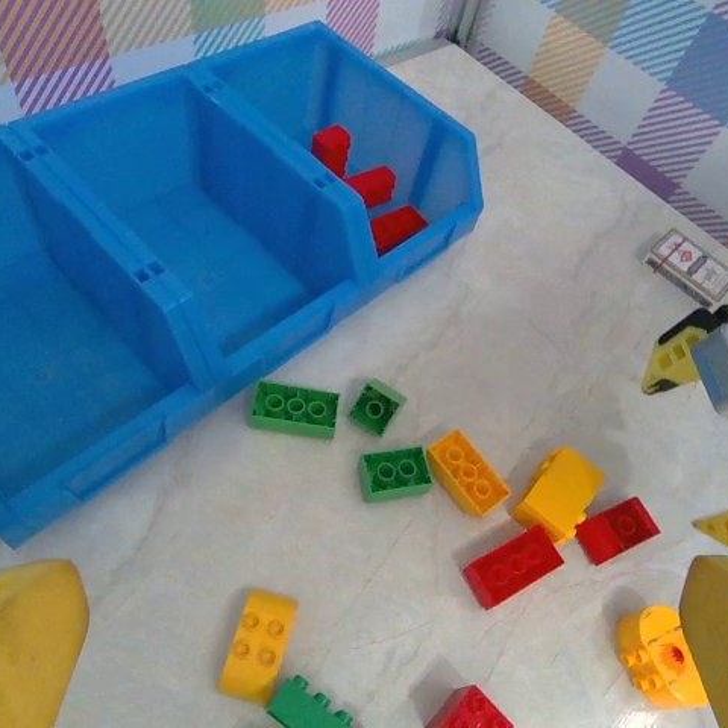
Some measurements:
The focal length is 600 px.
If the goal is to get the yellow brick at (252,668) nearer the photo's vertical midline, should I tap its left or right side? left
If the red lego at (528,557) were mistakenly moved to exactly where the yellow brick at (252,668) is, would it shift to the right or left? left
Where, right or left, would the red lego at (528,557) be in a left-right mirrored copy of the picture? left
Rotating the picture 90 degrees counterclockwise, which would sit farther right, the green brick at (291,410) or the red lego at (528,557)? the red lego
